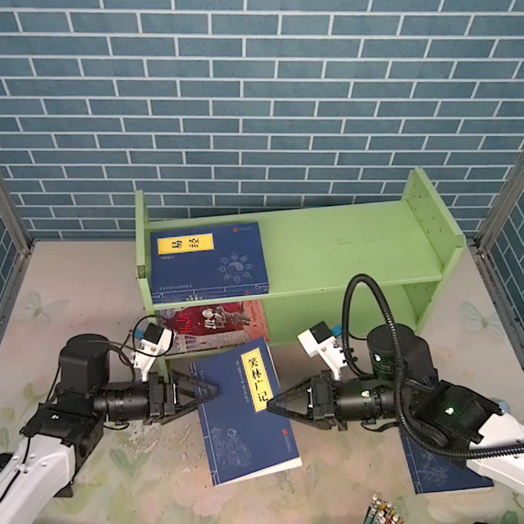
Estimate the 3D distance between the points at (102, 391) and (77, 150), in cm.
62.4
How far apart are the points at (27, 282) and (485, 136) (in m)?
1.111
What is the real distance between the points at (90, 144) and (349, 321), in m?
0.715
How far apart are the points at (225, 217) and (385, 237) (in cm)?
29.2
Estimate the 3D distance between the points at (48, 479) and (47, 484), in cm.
0.6
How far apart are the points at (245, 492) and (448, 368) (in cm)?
49.9
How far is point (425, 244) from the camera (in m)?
0.867
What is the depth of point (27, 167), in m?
1.118
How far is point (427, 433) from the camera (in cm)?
55.6
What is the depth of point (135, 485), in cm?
85.7
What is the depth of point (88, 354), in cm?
63.7
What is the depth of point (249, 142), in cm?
106.5
